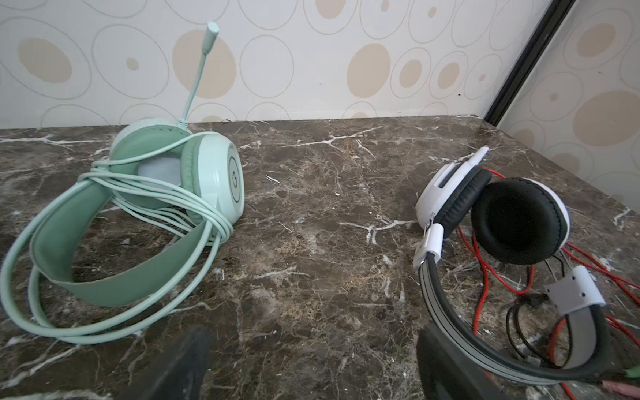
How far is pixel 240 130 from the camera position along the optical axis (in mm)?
474

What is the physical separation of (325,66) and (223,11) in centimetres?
20.5

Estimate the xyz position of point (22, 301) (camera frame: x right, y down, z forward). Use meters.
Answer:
(-0.272, 0.086, 0.215)

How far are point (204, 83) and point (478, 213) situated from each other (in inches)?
19.44

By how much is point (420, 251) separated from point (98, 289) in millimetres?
297

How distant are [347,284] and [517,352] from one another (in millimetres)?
174

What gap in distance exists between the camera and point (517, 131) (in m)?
0.702

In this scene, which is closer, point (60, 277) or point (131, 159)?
point (60, 277)

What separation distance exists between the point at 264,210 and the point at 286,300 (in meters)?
0.125

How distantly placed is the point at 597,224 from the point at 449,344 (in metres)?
0.548

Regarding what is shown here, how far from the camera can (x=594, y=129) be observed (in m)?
0.561

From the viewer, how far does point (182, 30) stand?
39.1 centimetres

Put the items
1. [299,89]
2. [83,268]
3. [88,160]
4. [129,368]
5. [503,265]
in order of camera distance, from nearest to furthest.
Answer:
[129,368] < [83,268] < [503,265] < [88,160] < [299,89]

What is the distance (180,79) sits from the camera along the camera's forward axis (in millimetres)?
431

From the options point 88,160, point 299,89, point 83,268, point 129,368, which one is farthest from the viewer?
point 299,89

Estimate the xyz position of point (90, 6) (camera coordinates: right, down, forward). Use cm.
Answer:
(-32.8, -25.7, 33.8)

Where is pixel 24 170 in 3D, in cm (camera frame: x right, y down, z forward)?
(-40.6, -3.8, 32.2)

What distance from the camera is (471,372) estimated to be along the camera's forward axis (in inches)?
2.63

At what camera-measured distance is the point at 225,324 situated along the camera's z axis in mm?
225

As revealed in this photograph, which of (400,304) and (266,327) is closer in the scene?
(266,327)

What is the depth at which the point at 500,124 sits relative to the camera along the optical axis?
0.741m

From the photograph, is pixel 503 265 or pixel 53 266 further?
pixel 503 265

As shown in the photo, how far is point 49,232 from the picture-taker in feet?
0.725
